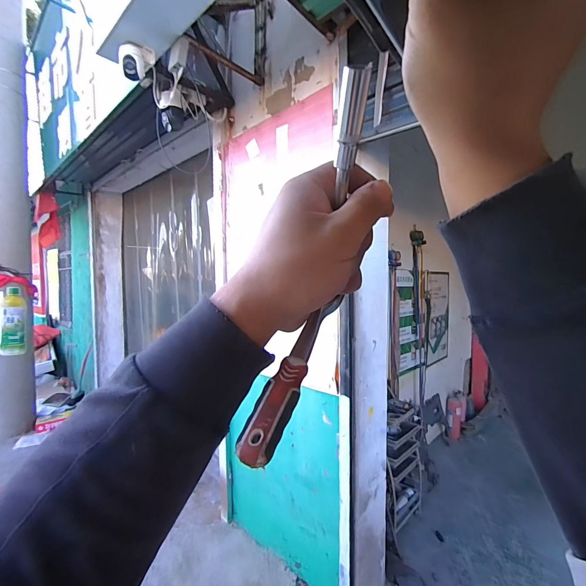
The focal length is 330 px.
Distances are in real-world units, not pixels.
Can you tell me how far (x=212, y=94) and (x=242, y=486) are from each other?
8.141 feet

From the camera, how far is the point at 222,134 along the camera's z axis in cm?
206.1

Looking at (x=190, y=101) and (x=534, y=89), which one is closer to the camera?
(x=534, y=89)

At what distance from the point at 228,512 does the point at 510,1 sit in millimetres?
2676

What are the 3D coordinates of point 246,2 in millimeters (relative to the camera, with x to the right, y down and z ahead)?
(-249, -1576, 1824)

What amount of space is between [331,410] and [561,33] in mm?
1554

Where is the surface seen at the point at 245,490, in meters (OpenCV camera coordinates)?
(-0.304, 1.287, 2.131)

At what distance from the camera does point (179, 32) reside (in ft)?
4.779

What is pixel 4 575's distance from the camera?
0.155 meters

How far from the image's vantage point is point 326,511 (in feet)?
5.301

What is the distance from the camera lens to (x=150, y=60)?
4.967ft

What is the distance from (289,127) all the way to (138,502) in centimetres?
178.7

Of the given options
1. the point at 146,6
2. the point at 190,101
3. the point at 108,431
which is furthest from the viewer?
the point at 190,101

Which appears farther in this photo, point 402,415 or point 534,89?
point 402,415

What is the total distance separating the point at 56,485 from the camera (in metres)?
0.168

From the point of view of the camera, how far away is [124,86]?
235.8cm

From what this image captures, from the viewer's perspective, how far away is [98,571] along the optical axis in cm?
16.9

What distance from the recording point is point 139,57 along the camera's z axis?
58.22 inches

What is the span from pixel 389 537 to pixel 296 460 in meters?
0.763

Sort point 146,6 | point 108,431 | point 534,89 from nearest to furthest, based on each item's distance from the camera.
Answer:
point 534,89
point 108,431
point 146,6

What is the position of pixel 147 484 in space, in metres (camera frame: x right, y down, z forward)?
(-0.081, 0.106, 0.184)

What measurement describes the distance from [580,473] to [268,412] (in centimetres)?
15.7

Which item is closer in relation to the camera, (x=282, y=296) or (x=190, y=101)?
(x=282, y=296)
